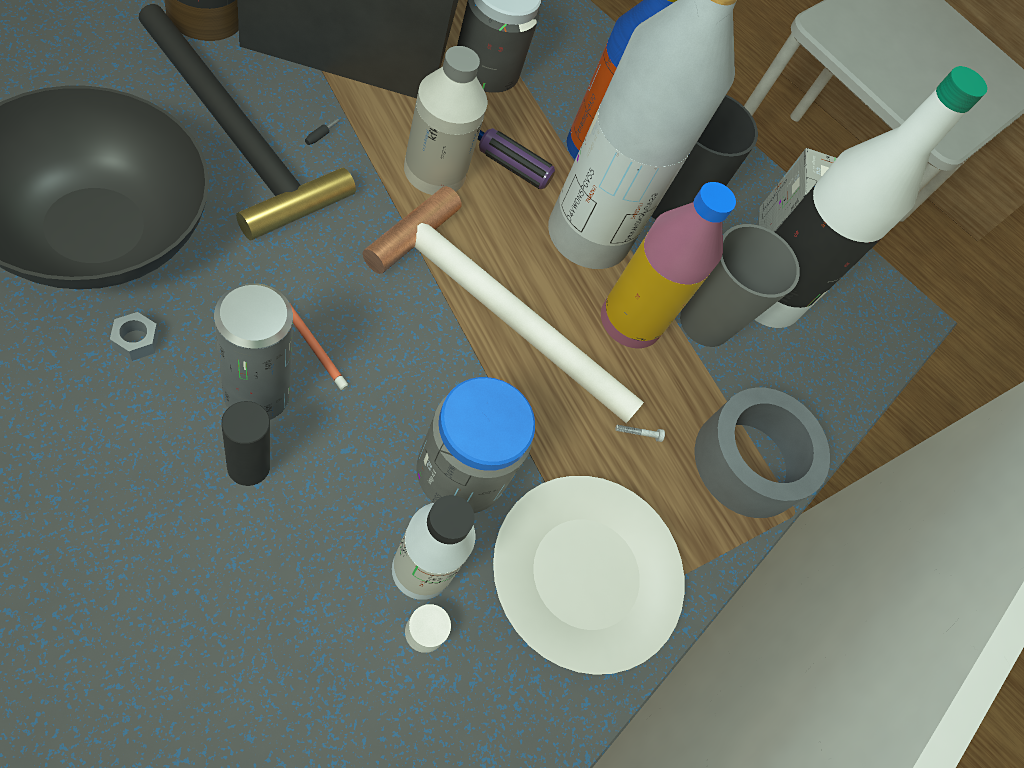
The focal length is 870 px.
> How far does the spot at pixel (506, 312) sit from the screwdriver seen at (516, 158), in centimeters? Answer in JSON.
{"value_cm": 18.0}
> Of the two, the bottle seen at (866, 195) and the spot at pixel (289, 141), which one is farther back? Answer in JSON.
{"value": "spot at pixel (289, 141)"}
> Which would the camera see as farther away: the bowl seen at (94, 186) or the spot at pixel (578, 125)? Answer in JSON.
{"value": "spot at pixel (578, 125)"}
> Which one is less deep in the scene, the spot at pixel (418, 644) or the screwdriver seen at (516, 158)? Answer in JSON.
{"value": "spot at pixel (418, 644)"}
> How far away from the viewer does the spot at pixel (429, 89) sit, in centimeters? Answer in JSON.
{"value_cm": 76.4}
